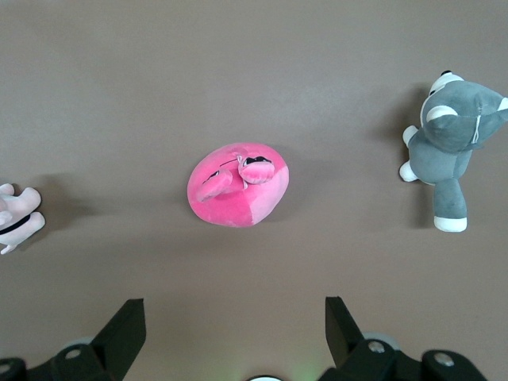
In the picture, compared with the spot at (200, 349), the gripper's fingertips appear higher.
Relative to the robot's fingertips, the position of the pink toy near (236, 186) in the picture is higher.
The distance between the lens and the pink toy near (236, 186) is 48.3 cm.
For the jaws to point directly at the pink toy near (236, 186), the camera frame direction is up.
